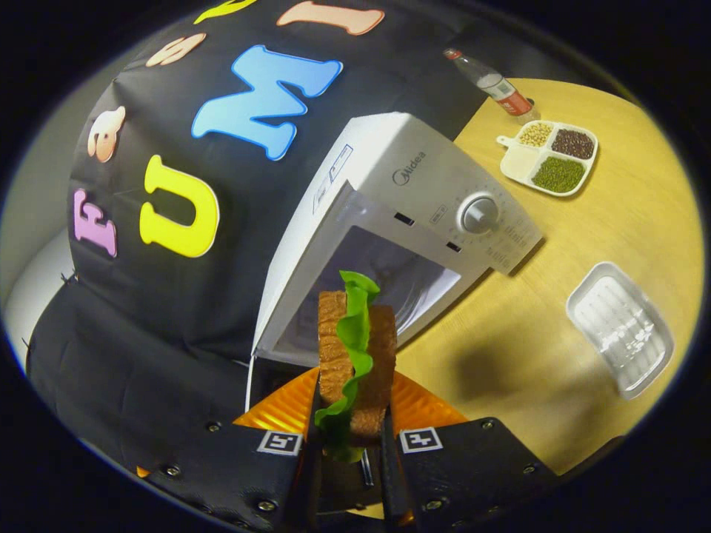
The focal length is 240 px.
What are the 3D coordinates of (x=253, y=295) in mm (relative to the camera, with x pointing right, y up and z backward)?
(-339, -110, -735)

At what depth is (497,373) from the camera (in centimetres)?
24.0

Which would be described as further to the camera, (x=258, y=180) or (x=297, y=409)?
(x=258, y=180)

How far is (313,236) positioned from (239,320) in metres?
0.675

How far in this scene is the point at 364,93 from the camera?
0.428 metres

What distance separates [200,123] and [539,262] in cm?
78.3

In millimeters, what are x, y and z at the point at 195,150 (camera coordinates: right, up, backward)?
(-421, 355, -450)

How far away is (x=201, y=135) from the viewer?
42.8 centimetres

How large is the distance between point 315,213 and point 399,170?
115mm

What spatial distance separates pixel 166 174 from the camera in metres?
0.460

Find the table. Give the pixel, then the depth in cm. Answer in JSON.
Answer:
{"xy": [538, 334], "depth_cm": 21.3}

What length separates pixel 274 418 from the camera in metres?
0.075

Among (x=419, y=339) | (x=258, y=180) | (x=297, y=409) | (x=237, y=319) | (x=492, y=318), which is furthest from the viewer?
(x=237, y=319)

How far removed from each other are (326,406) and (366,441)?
0.028m

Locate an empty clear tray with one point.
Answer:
(619, 327)

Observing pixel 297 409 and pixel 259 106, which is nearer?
pixel 297 409

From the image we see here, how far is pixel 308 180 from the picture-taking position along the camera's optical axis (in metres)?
0.568

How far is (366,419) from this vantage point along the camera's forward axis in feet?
0.278

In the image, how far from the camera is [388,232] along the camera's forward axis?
0.227m

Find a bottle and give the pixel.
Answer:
[496,80]
